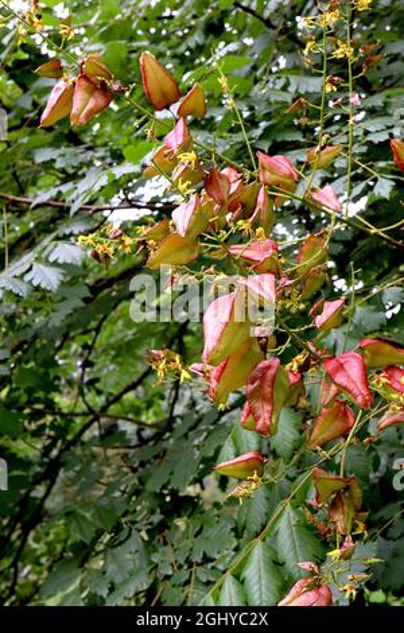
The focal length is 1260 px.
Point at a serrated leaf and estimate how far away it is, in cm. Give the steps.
Pixel: (296, 542)
Edges: (288, 507), (302, 575)
Span in the image = sqrt((302 - 288)^2 + (575 - 507)^2) = 69 px
Actual span ≈ 4.9 cm
Depth = focal length * actual span / span in the image = 1260 * 4.9 / 69 = 89.5 cm
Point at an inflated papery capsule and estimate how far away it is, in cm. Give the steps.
Pixel: (267, 395)
Edges: (263, 434), (271, 358)
Span in the image = sqrt((271 - 263)^2 + (434 - 358)^2) = 76 px
Actual span ≈ 4.2 cm
Depth = focal length * actual span / span in the image = 1260 * 4.2 / 76 = 69.6 cm
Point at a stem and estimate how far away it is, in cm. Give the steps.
Pixel: (245, 136)
Edges: (233, 101), (256, 170)
Span in the image = sqrt((256 - 233)^2 + (170 - 101)^2) = 73 px
Actual span ≈ 4.5 cm
Depth = focal length * actual span / span in the image = 1260 * 4.5 / 73 = 77.7 cm
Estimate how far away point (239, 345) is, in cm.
67.8
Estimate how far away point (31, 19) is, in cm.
73.7
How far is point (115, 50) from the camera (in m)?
1.123
